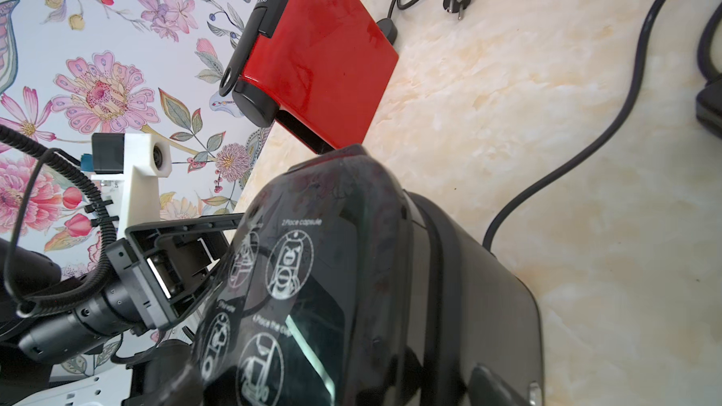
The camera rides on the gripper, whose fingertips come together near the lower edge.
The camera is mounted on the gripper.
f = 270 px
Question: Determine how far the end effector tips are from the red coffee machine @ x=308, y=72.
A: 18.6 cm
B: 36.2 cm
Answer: B

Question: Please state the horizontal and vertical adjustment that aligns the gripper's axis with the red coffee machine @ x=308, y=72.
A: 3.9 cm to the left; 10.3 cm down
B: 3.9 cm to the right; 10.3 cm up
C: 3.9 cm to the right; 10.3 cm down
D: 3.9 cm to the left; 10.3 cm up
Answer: D

